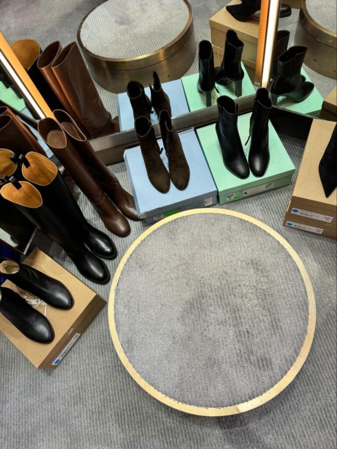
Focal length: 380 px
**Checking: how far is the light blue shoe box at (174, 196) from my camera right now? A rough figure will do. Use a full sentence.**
The light blue shoe box at (174, 196) appears at a camera distance of 1.3 m.

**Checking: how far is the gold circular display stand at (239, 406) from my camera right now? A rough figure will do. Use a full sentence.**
The gold circular display stand at (239, 406) appears at a camera distance of 1.0 m.

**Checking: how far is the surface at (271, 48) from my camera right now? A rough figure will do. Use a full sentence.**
The surface at (271, 48) appears at a camera distance of 1.3 m.

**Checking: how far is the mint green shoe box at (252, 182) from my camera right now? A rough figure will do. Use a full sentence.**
The mint green shoe box at (252, 182) appears at a camera distance of 1.3 m.

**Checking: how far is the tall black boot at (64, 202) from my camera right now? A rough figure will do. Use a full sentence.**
The tall black boot at (64, 202) appears at a camera distance of 1.2 m.

